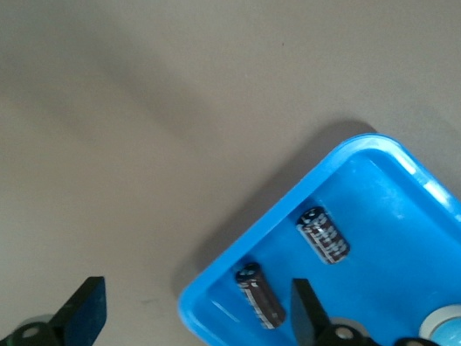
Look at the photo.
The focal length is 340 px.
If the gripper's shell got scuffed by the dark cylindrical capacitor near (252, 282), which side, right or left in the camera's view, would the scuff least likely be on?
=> left
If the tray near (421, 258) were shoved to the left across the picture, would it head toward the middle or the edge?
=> the middle
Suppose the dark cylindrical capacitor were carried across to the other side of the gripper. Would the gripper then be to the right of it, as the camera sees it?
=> yes
